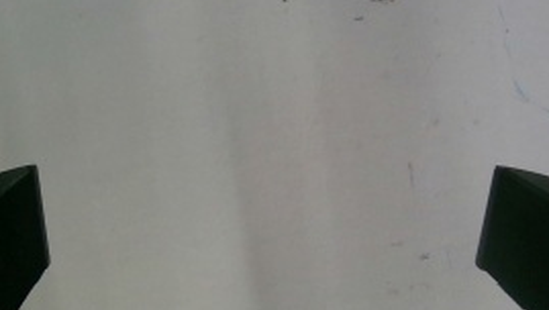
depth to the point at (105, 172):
24 centimeters
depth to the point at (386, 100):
25 centimeters
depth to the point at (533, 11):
26 centimeters
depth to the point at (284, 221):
25 centimeters
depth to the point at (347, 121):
25 centimeters
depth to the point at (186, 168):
24 centimeters
